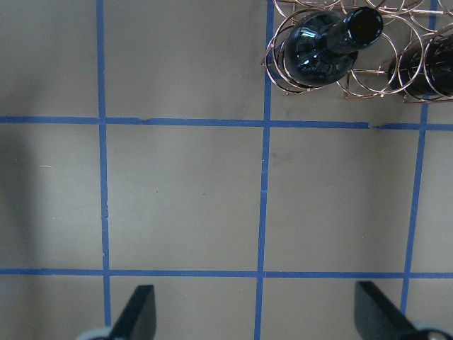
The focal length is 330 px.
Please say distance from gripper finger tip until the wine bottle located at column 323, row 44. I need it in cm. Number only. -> 22.1
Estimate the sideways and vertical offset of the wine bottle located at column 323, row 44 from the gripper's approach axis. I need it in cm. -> 7.1 right, then 15.6 up
